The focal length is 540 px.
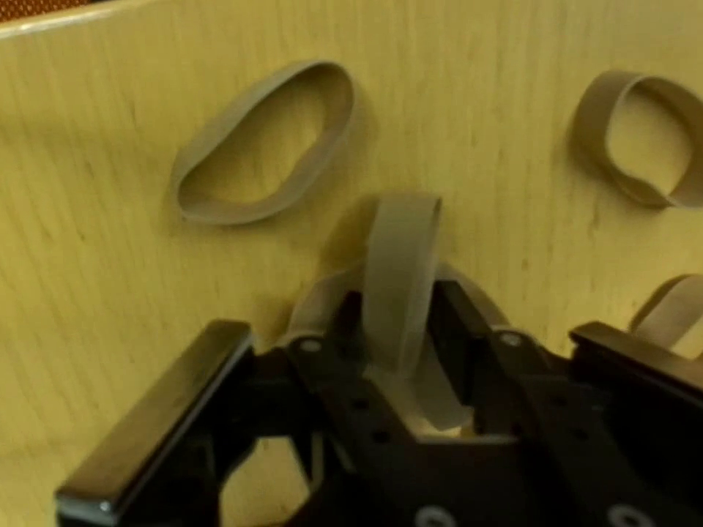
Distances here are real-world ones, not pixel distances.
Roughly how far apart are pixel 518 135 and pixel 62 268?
13.2cm

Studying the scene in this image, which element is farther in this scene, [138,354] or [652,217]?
[652,217]

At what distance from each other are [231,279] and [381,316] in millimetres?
45

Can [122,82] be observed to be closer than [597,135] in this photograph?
Yes

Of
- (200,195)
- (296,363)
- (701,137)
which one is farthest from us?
(701,137)

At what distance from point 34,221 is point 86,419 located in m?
0.066

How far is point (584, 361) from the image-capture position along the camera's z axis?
13.0cm

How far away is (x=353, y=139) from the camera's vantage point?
0.144 meters

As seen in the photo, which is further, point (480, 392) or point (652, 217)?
point (652, 217)

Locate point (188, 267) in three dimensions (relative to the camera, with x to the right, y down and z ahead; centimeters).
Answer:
(-4.6, 0.1, 14.9)

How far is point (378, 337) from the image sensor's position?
0.472ft

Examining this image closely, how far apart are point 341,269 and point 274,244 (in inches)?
0.86

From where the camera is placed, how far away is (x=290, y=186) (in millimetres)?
144

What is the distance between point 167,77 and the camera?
0.418 feet

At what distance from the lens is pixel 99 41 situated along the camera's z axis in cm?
12.1

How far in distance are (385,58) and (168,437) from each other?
103mm

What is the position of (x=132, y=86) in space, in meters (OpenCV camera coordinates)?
(-0.053, -0.043, 0.126)

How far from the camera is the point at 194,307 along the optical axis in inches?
6.09

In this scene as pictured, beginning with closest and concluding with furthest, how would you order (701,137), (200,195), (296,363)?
(296,363), (200,195), (701,137)

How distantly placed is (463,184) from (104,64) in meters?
0.100

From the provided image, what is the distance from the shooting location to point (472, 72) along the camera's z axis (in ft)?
0.474

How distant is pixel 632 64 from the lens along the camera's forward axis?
0.506 ft

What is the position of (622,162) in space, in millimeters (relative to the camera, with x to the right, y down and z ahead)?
(80, -30, 166)
